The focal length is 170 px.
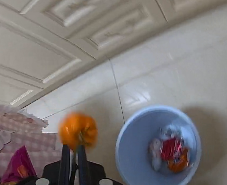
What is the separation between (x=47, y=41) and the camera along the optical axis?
65.9 centimetres

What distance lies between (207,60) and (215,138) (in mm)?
325

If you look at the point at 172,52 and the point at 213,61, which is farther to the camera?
the point at 172,52

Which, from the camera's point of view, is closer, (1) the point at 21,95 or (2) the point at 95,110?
(2) the point at 95,110

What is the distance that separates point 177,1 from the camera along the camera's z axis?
1.957 feet

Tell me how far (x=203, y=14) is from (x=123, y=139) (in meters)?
0.716

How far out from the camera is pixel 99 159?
79.7cm

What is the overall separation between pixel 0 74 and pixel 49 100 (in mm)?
413

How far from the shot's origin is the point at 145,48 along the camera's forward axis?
836 mm

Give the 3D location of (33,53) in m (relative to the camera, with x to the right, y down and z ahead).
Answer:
(-0.357, -0.185, 0.700)

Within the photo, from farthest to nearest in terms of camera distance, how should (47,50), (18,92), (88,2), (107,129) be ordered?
(18,92) > (107,129) > (47,50) > (88,2)

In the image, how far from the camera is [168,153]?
1.941ft

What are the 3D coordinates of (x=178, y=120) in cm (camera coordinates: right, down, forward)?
(22.5, 8.9, 54.5)

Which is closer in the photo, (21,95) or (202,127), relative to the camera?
(202,127)

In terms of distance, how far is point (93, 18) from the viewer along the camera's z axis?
61.0 cm

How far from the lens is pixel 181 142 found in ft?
1.917

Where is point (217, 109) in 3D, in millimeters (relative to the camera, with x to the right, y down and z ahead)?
(431, 54, 601)

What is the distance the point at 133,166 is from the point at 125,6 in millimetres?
563

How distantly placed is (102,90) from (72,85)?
22.6cm

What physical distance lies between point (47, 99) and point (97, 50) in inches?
21.70

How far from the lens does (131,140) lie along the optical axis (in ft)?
1.765

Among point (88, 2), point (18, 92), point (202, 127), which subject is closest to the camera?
point (88, 2)

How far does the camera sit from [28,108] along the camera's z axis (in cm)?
120.4
